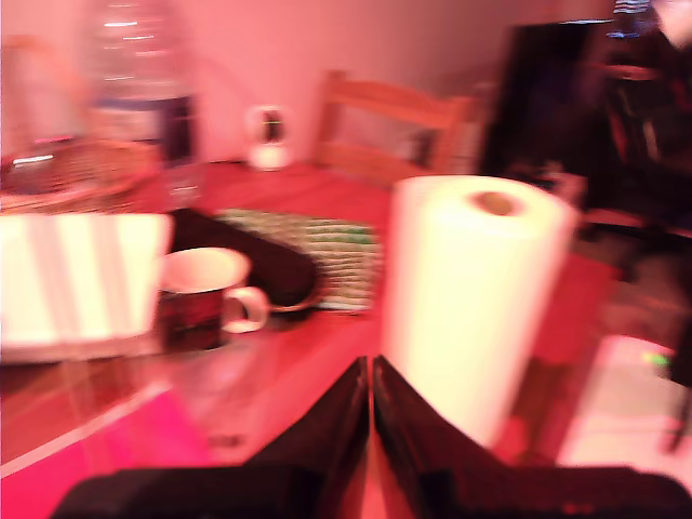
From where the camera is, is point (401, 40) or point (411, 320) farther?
point (401, 40)

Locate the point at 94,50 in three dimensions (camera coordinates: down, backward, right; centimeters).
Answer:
(-27.9, -63.7, -33.6)

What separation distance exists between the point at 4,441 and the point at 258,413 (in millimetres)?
202

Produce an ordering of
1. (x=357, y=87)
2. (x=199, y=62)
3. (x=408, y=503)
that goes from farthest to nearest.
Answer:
(x=357, y=87), (x=199, y=62), (x=408, y=503)

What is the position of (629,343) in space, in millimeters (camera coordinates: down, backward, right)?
(90, -566, 318)

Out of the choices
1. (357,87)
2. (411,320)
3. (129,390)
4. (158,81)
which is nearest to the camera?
(411,320)

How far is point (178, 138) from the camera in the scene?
2.366 ft

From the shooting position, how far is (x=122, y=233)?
509 millimetres

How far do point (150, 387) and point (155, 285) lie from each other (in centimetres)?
9.5

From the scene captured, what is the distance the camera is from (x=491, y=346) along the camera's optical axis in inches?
13.81

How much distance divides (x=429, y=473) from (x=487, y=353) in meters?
0.297

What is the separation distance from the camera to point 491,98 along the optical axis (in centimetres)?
187.0

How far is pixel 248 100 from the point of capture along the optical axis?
961 mm

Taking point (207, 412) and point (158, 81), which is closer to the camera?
point (207, 412)

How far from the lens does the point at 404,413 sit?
0.321 ft

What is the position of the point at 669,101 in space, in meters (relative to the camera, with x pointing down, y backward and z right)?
(-0.127, -0.378, 0.244)

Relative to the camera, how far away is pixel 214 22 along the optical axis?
0.842 m

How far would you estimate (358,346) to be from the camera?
0.532 metres

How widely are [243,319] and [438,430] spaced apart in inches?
17.29

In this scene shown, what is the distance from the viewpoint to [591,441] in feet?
1.441

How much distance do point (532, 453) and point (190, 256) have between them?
382mm

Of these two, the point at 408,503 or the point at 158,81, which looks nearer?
the point at 408,503

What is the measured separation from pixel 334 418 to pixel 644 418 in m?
0.479
